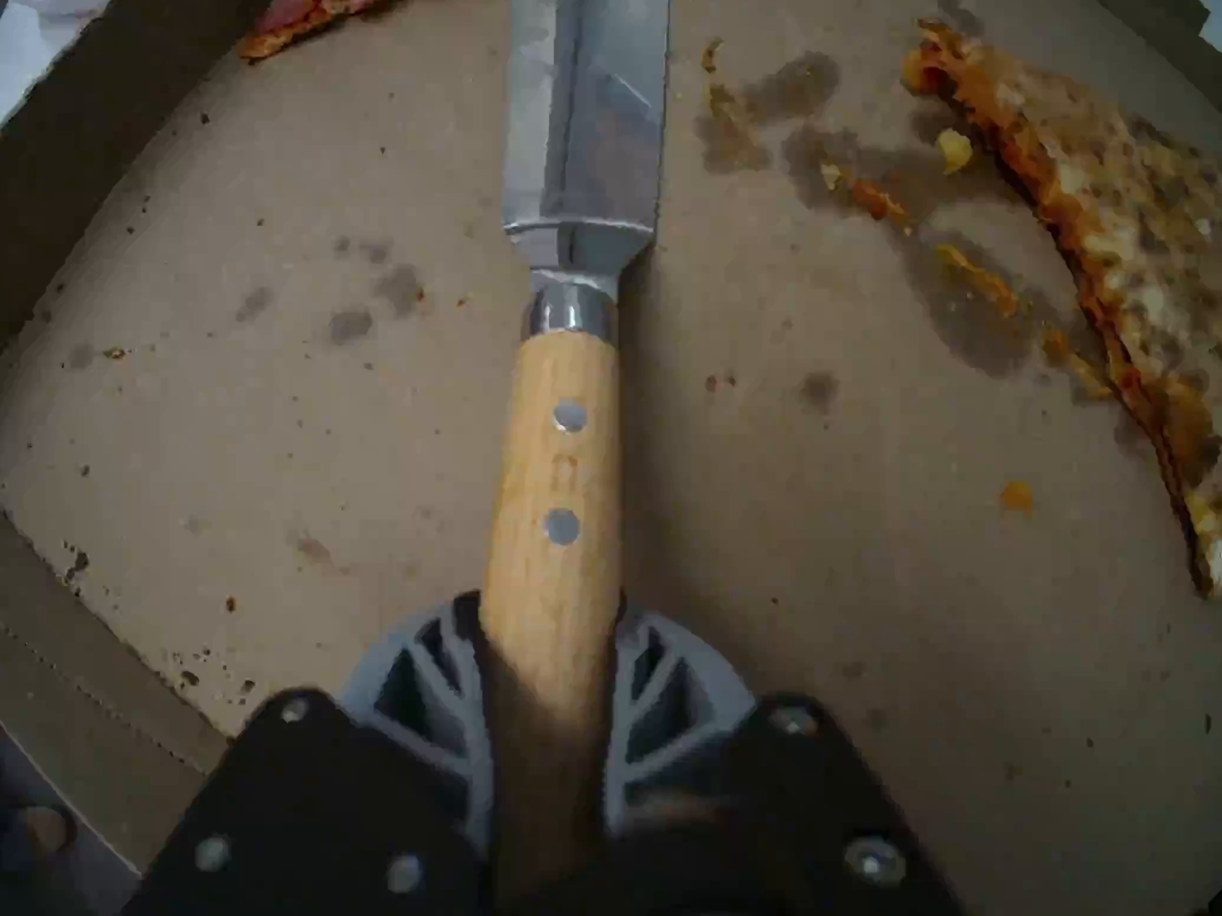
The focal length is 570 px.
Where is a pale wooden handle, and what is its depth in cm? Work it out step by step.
Pixel: (551, 593)
Edges: (480, 611), (614, 622)
Apparent size = sqrt((614 - 480)^2 + (622 - 611)^2) = 134 px
Real size: about 2.3 cm
Depth = focal length * real size / apparent size = 570 * 2.3 / 134 = 9.8 cm
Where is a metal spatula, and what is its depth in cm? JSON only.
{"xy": [593, 14], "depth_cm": 14.9}
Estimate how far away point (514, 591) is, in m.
0.096
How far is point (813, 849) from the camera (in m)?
0.053
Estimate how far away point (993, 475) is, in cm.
14.2
